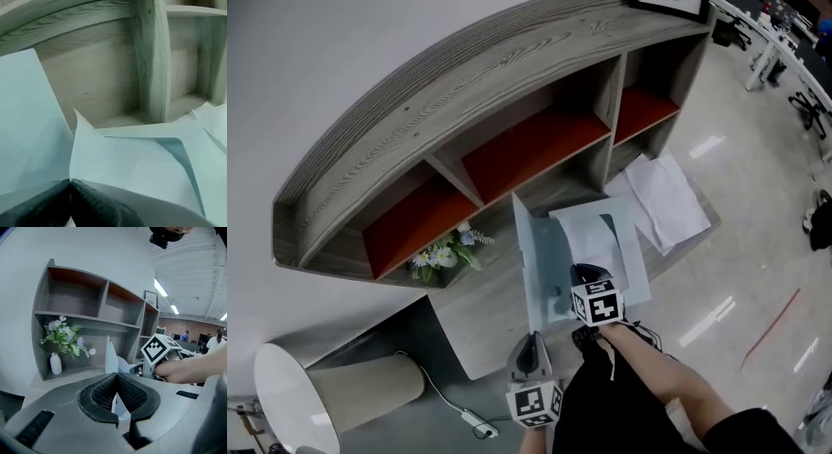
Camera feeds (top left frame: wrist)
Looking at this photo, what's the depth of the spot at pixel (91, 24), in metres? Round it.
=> about 0.27 m
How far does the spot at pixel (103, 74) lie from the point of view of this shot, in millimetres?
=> about 352 mm
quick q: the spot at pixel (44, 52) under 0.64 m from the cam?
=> yes
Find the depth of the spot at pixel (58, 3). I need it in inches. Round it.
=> about 7 in
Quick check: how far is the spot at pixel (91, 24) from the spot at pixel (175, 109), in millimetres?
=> about 348 mm
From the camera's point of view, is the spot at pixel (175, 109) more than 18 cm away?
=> yes
